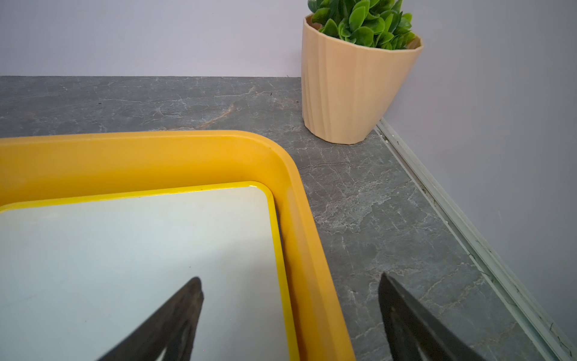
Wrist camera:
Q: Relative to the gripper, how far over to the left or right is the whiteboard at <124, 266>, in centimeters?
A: left by 10.8
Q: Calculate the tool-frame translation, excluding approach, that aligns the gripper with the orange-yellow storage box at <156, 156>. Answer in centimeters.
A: left by 11.0, then up by 2.7
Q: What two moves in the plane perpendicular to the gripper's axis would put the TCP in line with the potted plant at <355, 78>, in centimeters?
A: right by 6.7, then up by 7.9
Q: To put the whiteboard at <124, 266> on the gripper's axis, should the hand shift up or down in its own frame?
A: down
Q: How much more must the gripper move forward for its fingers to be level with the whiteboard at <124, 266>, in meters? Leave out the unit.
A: 0.030
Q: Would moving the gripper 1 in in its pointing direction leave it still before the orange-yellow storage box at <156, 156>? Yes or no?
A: Yes.
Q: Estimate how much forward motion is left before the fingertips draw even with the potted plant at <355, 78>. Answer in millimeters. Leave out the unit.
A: 170
